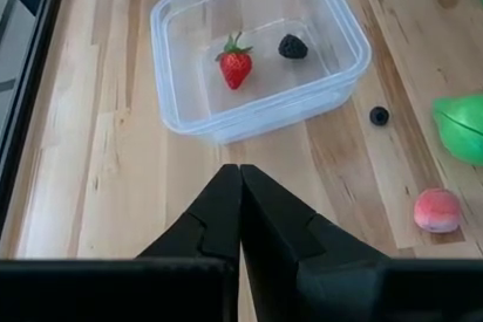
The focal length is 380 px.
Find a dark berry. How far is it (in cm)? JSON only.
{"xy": [292, 48], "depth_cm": 36.0}
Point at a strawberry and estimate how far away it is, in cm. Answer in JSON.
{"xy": [233, 64], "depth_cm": 35.7}
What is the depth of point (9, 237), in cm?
37.3
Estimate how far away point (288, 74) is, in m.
0.36
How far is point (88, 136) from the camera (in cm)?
40.8
